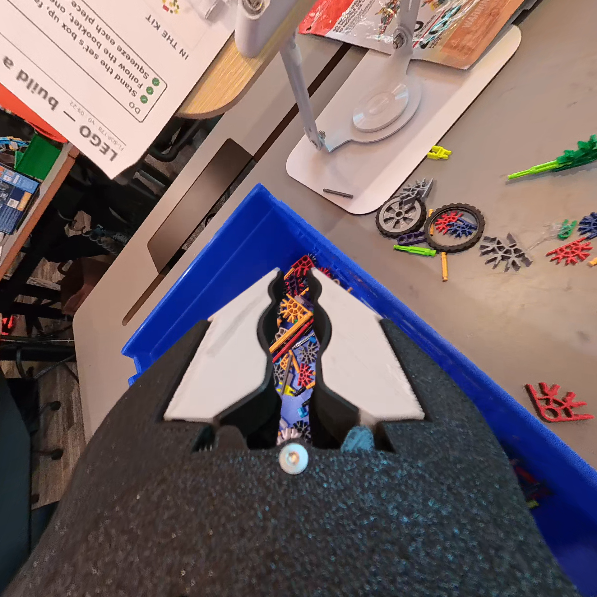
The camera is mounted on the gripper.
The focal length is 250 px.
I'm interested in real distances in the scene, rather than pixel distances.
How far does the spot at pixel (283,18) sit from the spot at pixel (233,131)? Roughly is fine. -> 33 cm
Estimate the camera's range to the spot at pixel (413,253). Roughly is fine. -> 24 cm
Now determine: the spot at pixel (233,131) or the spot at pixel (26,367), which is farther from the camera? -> The spot at pixel (26,367)
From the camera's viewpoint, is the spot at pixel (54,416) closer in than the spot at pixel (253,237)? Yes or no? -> No
